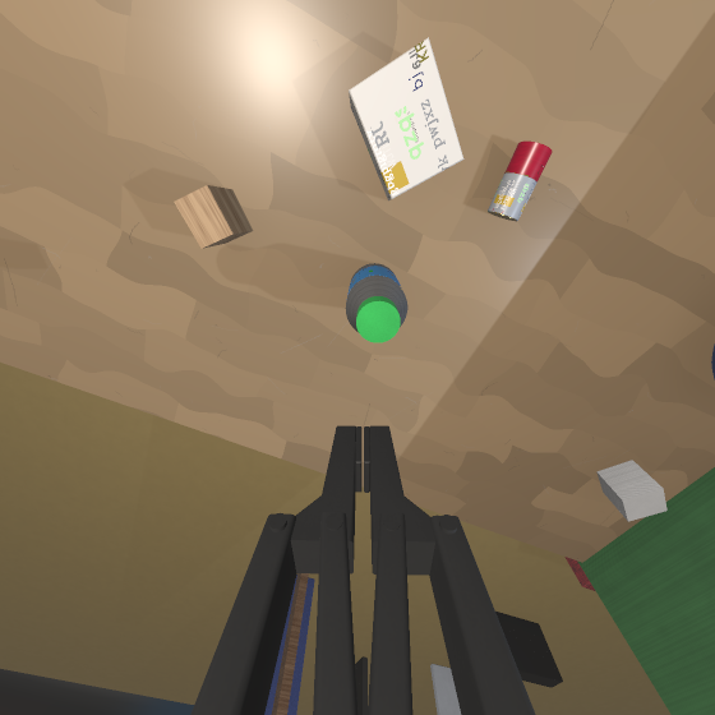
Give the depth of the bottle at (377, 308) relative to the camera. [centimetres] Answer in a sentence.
The estimated depth of the bottle at (377, 308) from the camera is 19.6cm.
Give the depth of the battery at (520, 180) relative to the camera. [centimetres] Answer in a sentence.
The estimated depth of the battery at (520, 180) from the camera is 22.7cm.
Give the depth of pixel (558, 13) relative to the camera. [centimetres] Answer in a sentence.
The estimated depth of pixel (558, 13) from the camera is 20.4cm.
